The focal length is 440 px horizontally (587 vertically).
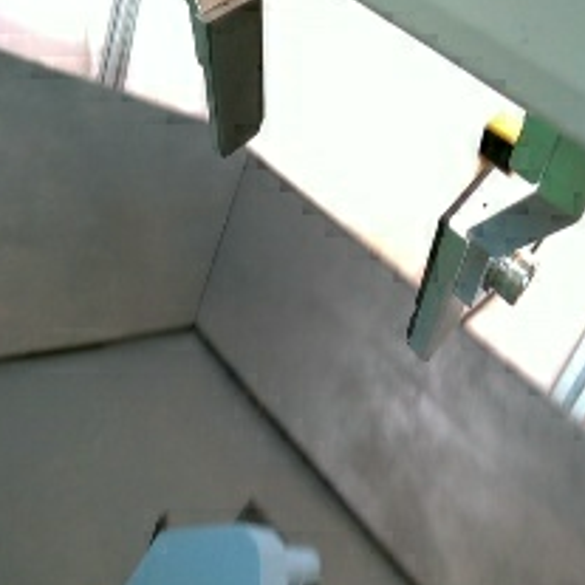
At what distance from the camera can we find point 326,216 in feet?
1.917

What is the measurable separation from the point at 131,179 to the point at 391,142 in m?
0.362

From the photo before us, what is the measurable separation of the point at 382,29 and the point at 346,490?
49.3 cm

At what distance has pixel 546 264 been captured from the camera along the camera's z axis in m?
0.535

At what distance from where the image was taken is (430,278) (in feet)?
0.380

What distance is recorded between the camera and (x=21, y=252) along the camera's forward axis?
38.9 cm

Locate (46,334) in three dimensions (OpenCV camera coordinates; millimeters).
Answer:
(-222, 29, 397)

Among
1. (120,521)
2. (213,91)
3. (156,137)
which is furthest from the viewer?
(156,137)

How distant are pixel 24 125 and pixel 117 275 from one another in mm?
132

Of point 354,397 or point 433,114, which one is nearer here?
point 354,397

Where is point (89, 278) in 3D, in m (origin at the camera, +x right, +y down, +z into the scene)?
(-0.201, -0.010, 0.437)

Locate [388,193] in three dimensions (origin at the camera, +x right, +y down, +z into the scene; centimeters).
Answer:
(13.9, -10.7, 64.1)

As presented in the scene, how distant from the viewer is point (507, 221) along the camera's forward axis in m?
0.096

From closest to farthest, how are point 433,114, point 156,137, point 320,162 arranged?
1. point 156,137
2. point 433,114
3. point 320,162

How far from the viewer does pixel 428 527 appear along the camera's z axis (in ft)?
1.352

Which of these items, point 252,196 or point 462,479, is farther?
point 252,196

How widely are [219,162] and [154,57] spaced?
0.411 m

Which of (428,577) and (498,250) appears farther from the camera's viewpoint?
(428,577)

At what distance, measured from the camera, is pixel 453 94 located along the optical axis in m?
0.597

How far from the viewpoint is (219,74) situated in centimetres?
14.2

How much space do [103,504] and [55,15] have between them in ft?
2.747

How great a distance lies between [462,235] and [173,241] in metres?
0.461

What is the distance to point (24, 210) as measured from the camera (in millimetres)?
395
